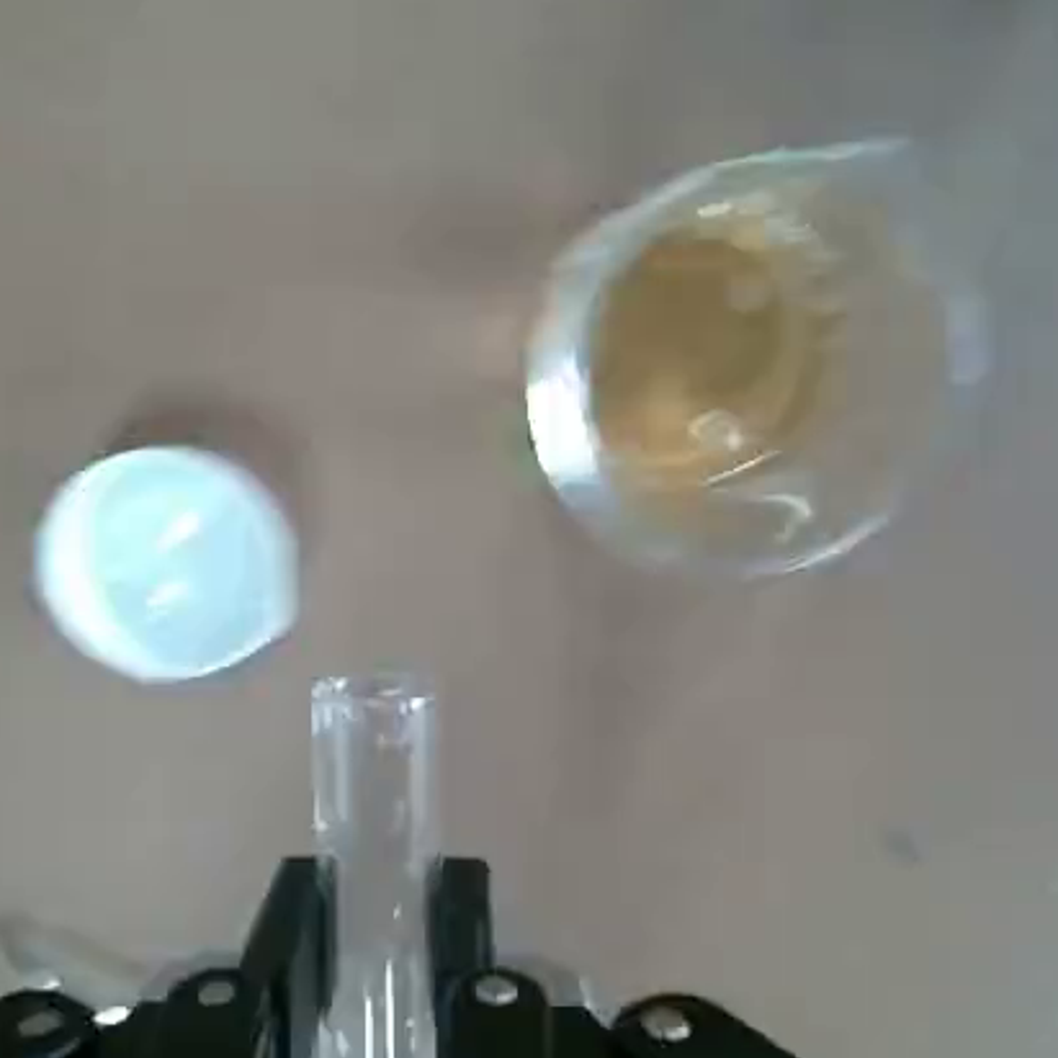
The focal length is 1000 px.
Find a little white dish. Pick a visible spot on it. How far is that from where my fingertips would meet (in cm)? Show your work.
Where the fingertips would meet: pixel (386, 912), depth ≈ 15.6 cm
Little white dish: pixel (166, 562), depth ≈ 28.0 cm
Ahead = object depth − fingertip depth = 28.0 − 15.6 = 12.4 cm
Right of the fingertips ≈ -6.8 cm
Down from the fingertips ≈ -5.8 cm
Distance = √(ahead² + right² + down²) = √(12.4² + (-6.8)² + (-5.8)²) = 15.3 cm
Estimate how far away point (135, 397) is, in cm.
28.4
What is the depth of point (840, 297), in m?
0.234
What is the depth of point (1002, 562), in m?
0.299
